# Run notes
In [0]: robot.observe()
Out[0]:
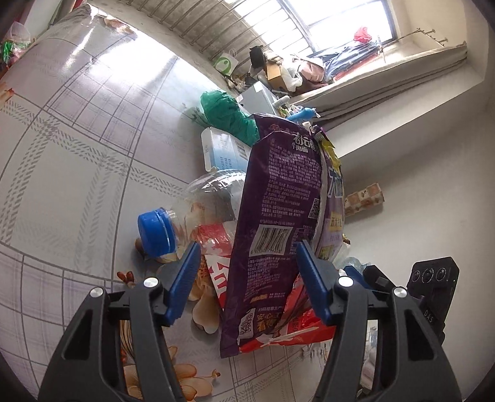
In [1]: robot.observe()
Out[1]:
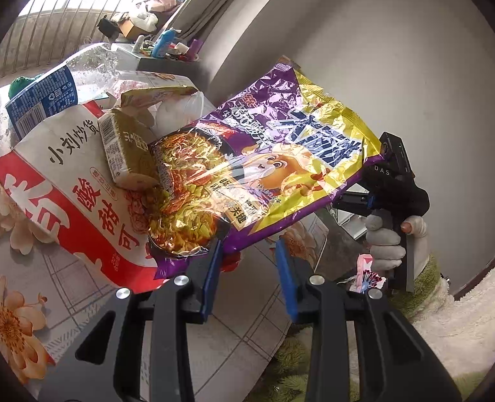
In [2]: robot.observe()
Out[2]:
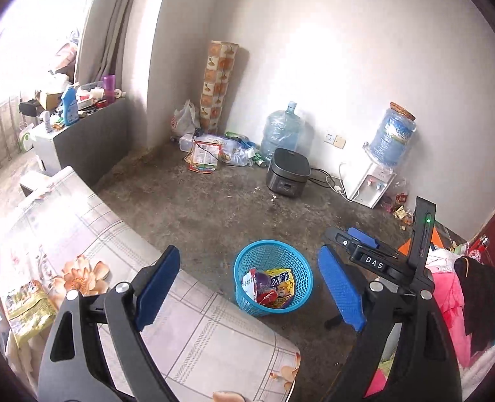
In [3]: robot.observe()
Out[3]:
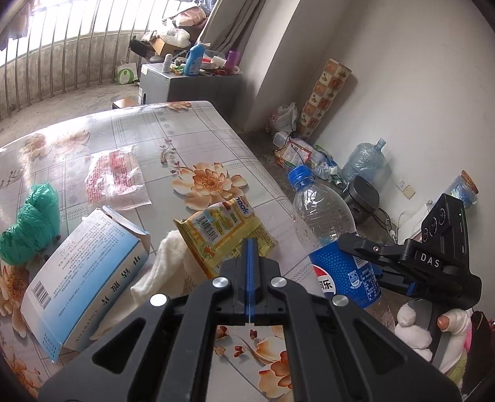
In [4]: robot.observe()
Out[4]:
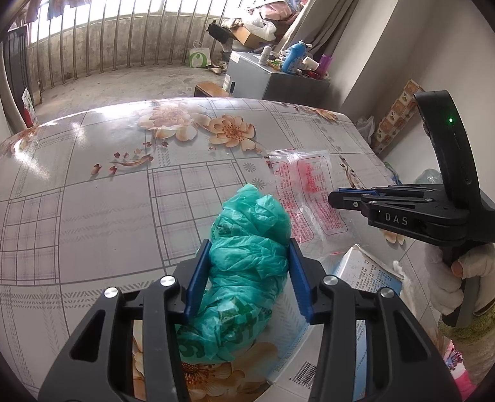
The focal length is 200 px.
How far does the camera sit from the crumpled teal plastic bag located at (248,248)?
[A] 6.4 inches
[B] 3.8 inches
B
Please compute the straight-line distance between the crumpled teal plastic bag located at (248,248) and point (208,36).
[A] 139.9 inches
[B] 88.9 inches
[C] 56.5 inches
B
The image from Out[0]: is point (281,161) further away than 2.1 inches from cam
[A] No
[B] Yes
B
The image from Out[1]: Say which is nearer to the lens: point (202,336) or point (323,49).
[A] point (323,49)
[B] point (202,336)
B
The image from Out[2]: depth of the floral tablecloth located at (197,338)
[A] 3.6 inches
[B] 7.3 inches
B
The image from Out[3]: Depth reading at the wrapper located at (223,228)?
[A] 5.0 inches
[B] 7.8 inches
B
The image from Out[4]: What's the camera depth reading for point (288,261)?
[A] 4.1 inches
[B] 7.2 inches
A
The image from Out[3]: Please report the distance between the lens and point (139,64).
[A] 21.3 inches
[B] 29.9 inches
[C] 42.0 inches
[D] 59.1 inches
D
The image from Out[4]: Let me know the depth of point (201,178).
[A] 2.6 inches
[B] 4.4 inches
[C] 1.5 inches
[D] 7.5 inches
D
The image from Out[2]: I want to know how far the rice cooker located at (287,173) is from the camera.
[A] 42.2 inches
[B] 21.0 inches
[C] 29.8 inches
A
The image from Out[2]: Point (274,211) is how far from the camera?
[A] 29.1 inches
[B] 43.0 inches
B
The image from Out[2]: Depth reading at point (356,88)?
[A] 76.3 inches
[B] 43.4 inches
B
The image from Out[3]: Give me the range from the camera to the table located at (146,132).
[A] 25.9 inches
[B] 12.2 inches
B
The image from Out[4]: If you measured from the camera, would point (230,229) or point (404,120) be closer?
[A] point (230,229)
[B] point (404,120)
A
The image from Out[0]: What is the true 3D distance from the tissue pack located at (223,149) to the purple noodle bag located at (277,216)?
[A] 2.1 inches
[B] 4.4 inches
B
